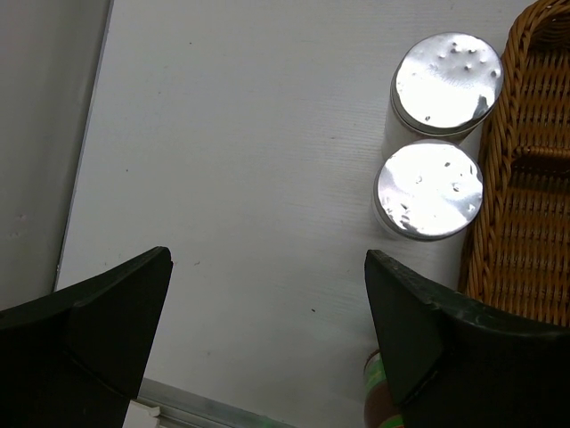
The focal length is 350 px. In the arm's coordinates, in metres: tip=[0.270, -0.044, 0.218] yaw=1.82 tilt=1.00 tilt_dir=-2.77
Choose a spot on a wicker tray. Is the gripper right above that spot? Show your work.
Wicker tray: pixel (515, 260)
Where the gripper would land: (315, 255)
Error right in the picture ≈ 0.179 m
Error up in the picture ≈ -0.004 m
Picture right, in the arm's axes = (cos(yaw), sin(yaw)) = (cos(1.82), sin(1.82)) = (-0.247, 0.969)
Picture up, in the arm's axes = (-sin(yaw), cos(yaw)) = (-0.969, -0.247)
Move = error right × picture right + error up × picture up = 0.179 × (-0.247, 0.969) + (-0.004) × (-0.969, -0.247) = (-0.040, 0.174) m
Goal = tip + move = (0.270, -0.044) + (-0.040, 0.174) = (0.230, 0.130) m
Length of the move = √((-0.040)² + 0.174²) = 0.179 m
Lined up (within 0.02 m)? 0.179 ≥ 0.02, so no
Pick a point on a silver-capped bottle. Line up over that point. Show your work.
Silver-capped bottle: pixel (446, 86)
Where the gripper would land: (315, 255)
Error right in the picture ≈ 0.090 m
Error up in the picture ≈ 0.096 m
Picture right, in the arm's axes = (cos(yaw), sin(yaw)) = (cos(1.82), sin(1.82)) = (-0.247, 0.969)
Picture up, in the arm's axes = (-sin(yaw), cos(yaw)) = (-0.969, -0.247)
Move = error right × picture right + error up × picture up = 0.090 × (-0.247, 0.969) + 0.096 × (-0.969, -0.247) = (-0.115, 0.063) m
Goal = tip + move = (0.270, -0.044) + (-0.115, 0.063) = (0.155, 0.019) m
Length of the move = √((-0.115)² + 0.063²) = 0.131 m
Already lined up (within 0.02 m)? 0.131 ≥ 0.02, so no
